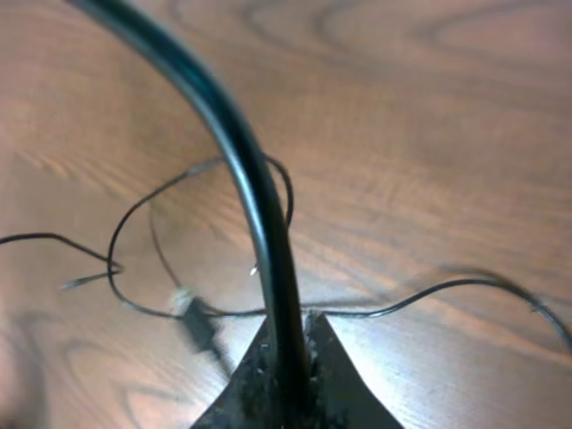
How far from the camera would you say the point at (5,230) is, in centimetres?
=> 58.7 centimetres
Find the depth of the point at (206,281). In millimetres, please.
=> 428 millimetres
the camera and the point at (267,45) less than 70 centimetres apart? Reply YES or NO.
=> YES
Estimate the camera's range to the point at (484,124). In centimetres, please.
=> 32.4 centimetres
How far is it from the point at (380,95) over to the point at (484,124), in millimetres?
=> 94 millimetres
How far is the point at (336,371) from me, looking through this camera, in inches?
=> 2.6 inches
